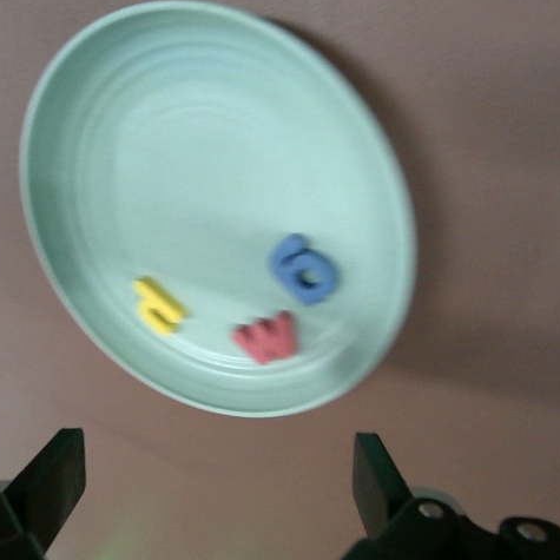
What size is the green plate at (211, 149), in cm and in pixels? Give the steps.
Actual size ≈ 19.1 cm
Opposite edges: (97, 21), (338, 396)
Apparent size = sqrt((338 - 97)^2 + (396 - 21)^2) = 446 px
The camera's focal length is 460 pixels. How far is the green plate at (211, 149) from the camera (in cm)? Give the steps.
Depth = focal length * actual size / apparent size = 460 * 19.1 / 446 = 19.7 cm
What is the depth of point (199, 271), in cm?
24.7
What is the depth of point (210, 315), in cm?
25.7
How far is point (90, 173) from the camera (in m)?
0.24
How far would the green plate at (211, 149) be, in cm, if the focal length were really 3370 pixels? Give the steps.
Depth = focal length * actual size / apparent size = 3370 * 19.1 / 446 = 144.3 cm
